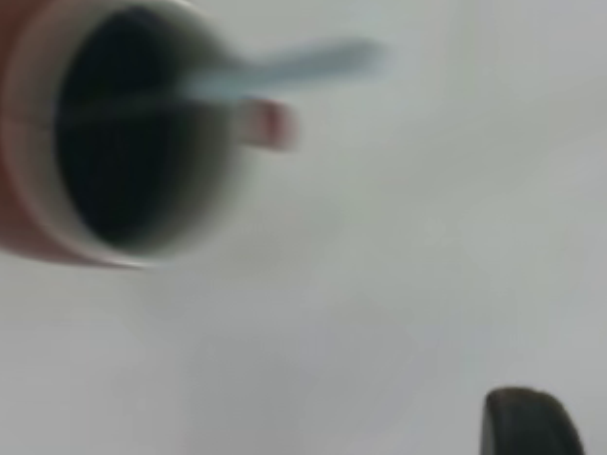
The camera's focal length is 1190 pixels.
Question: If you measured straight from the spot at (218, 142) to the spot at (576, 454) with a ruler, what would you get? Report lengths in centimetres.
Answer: ~27.8 cm

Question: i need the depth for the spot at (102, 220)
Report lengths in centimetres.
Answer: ~36.4 cm

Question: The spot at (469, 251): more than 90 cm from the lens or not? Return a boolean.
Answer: False

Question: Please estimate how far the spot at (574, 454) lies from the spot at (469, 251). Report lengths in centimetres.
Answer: ~48.7 cm

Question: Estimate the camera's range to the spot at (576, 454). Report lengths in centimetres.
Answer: ~10.7 cm

